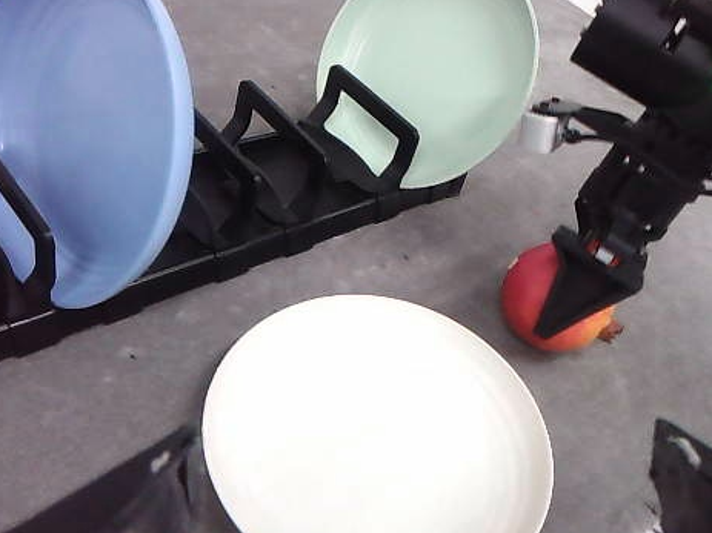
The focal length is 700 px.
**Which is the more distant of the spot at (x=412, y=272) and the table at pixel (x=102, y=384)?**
the spot at (x=412, y=272)

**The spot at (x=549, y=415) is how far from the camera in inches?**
about 18.6 in

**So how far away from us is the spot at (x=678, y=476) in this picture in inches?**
about 4.1 in

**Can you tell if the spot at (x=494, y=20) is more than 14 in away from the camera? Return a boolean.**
true

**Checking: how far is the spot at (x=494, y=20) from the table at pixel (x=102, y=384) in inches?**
about 15.9 in

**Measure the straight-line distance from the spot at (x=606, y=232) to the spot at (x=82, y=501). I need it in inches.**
about 15.6 in

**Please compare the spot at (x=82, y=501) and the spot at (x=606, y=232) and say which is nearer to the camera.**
the spot at (x=82, y=501)

